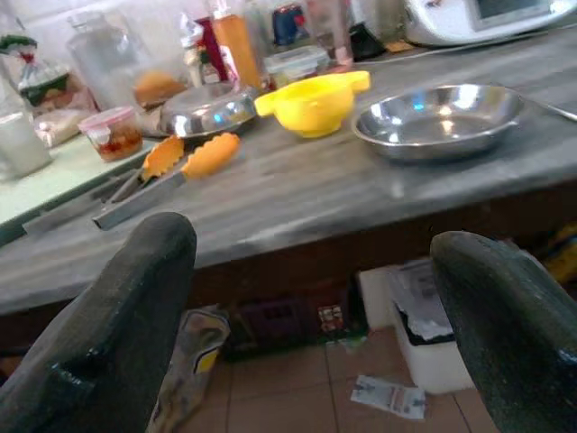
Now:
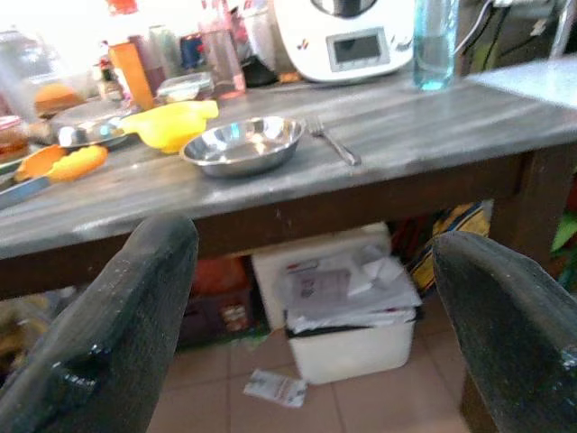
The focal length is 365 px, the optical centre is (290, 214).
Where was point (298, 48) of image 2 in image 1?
[429, 5]
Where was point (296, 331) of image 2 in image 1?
[424, 338]
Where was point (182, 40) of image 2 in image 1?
[275, 13]
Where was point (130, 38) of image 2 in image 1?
[229, 11]
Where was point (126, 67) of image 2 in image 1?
[233, 43]
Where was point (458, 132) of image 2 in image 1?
out of view
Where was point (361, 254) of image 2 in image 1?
hidden
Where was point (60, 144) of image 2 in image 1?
[178, 135]
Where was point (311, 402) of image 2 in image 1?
[433, 415]
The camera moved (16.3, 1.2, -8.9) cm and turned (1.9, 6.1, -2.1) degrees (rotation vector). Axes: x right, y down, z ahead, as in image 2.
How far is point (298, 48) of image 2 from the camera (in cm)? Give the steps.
In image 1: (429, 5)
Lens distortion: small
With the camera's turn undone = (429, 5) rotated by (-1.9, -6.1, 2.1) degrees = (391, 32)
Parallax in x = 391 - 298 = 93 px
Pixels from centre = 391 - 290 = 101 px
Depth = (focal length · move right - pixels from centre · move ahead) / parallax = (365 · 16.3 - 101 · (-8.9)) / 93 = (5949.5 - (-898.9)) / 93 = 6848.4 / 93 = 73.6 cm
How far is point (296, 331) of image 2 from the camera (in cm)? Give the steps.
In image 1: (424, 338)
Lens distortion: small
With the camera's turn undone = (424, 338) rotated by (-1.9, -6.1, 2.1) degrees = (378, 352)
Parallax in x = 378 - 296 = 82 px
Pixels from centre = 378 - 290 = 88 px
Depth = (focal length · move right - pixels from centre · move ahead) / parallax = (365 · 16.3 - 88 · (-8.9)) / 82 = (5949.5 - (-783.2)) / 82 = 6732.7 / 82 = 82.1 cm
